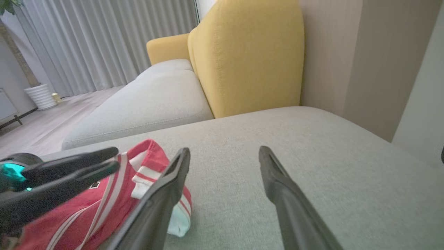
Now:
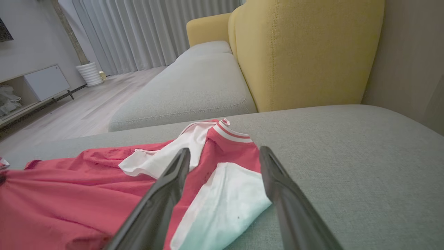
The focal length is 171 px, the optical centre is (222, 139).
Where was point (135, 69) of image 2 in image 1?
[93, 89]
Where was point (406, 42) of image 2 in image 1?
[322, 53]
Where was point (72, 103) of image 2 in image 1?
[20, 129]
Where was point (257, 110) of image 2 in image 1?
[213, 118]
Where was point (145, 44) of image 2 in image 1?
[103, 63]
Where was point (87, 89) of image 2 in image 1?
[38, 113]
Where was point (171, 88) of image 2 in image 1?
[129, 103]
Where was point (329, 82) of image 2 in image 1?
[269, 90]
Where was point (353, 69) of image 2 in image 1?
[287, 78]
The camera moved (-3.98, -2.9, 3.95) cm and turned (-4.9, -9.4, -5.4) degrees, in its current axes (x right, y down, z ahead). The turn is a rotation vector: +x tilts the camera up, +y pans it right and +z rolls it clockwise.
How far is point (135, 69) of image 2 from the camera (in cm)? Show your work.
Match in image 1: (93, 89)
Lens distortion: small
With the camera's turn undone = (93, 89) rotated by (4.9, 9.4, 5.4) degrees = (135, 69)
Disparity in x = 135 - 135 = 0 px, too small to triangulate
Estimated depth ≈ 365.6 cm
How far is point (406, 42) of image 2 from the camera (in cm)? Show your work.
Match in image 1: (322, 53)
Lens distortion: too large to triangulate
Estimated depth ≈ 36.7 cm
